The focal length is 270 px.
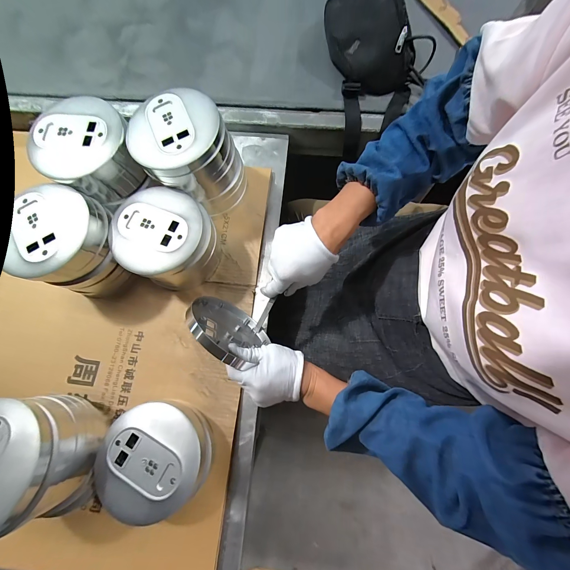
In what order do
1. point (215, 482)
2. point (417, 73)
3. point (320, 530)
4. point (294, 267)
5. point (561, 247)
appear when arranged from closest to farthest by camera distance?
point (561, 247), point (294, 267), point (215, 482), point (417, 73), point (320, 530)

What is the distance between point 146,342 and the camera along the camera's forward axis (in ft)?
1.415

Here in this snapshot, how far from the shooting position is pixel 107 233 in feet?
1.255

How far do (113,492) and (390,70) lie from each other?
778 millimetres

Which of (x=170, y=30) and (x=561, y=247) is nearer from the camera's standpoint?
(x=561, y=247)

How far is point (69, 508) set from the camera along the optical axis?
0.346 m

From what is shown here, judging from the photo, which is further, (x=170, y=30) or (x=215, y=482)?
(x=170, y=30)

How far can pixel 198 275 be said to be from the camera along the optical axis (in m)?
0.429

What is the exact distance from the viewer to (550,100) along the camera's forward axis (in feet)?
0.624

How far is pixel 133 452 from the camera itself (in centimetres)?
33.4

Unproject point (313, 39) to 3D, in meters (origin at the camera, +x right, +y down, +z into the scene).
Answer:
(0.055, -0.471, 0.510)

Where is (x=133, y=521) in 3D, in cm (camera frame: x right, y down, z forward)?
(-17.9, 27.9, 31.3)

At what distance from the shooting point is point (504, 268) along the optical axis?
0.216m

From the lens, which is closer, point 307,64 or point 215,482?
point 215,482

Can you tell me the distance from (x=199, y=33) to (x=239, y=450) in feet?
2.447

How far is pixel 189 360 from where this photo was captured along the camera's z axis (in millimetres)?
425

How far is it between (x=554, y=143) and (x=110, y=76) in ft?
2.364

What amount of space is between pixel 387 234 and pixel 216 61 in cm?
45.1

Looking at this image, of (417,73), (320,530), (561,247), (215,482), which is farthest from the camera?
(320,530)

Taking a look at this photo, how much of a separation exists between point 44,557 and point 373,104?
2.905ft

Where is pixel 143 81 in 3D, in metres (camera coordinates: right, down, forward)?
(-0.278, -0.399, 0.521)

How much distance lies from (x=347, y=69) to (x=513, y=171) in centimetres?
41.8

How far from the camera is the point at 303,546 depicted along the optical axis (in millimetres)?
897
